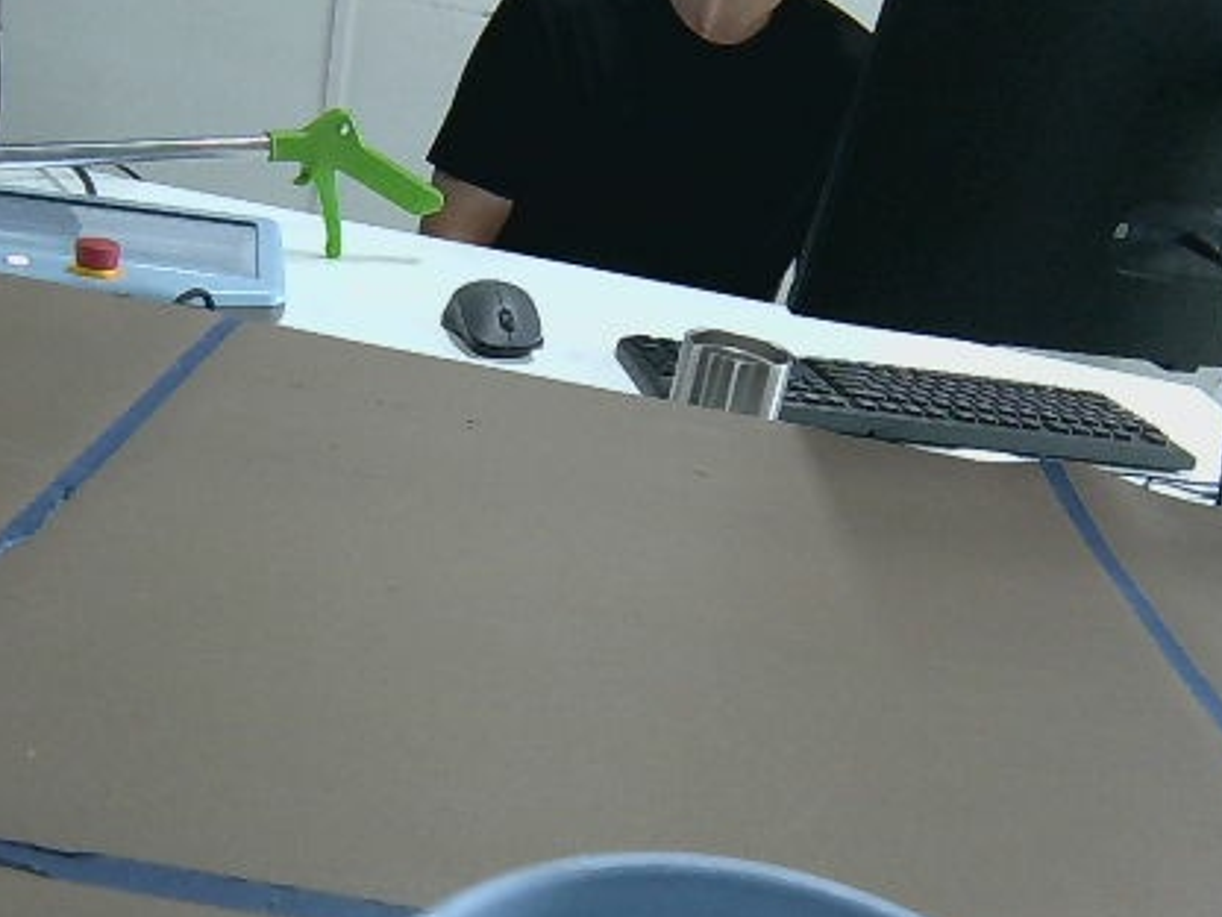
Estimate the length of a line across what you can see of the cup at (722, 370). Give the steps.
Actual size ≈ 5.7 cm
Endpoints: (676, 362), (786, 383)
Apparent size = sqrt((786 - 676)^2 + (383 - 362)^2) = 112 px
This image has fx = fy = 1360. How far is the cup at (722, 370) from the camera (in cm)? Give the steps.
Depth = focal length * actual size / apparent size = 1360 * 5.7 / 112 = 69.2 cm
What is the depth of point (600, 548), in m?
0.491
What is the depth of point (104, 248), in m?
0.893
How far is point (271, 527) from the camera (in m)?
0.457
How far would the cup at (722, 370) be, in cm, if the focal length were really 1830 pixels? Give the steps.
Depth = focal length * actual size / apparent size = 1830 * 5.7 / 112 = 93.1 cm
